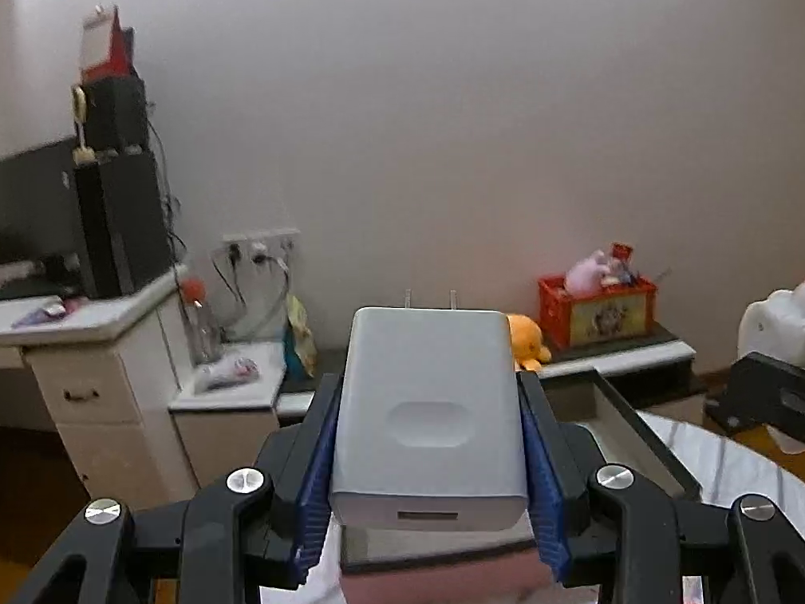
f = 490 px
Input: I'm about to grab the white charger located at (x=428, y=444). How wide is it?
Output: 3.7 cm
